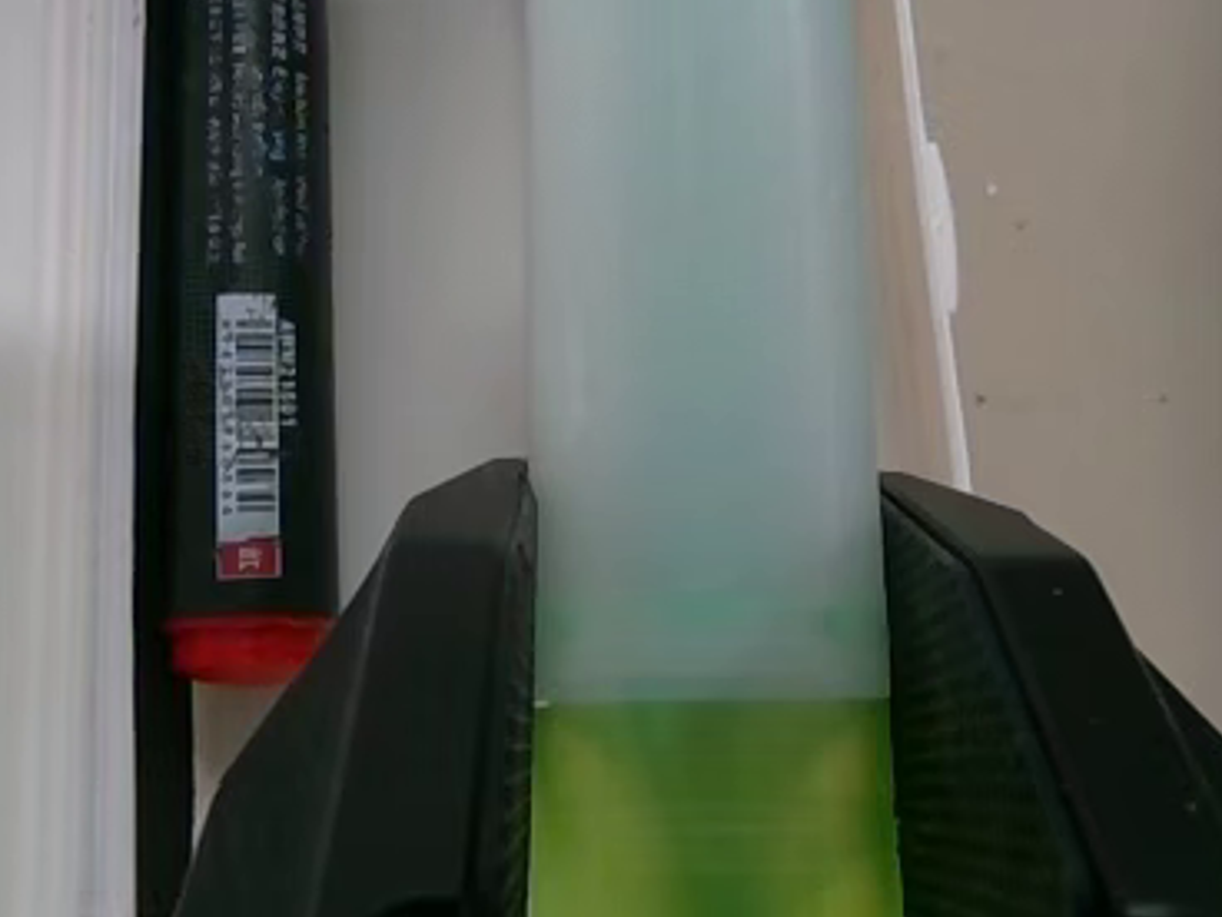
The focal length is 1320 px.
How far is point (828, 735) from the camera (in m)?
0.086
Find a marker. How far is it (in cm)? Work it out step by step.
Pixel: (254, 496)
Endpoints: (176, 160), (326, 162)
Apparent span = √((326 − 176)² + (162 − 160)²) = 150 px
Physical span ≈ 1.6 cm
Distance = focal length × physical span / apparent span = 1320 × 1.6 / 150 = 14.1 cm
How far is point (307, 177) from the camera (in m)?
0.146
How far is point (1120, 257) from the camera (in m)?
0.187
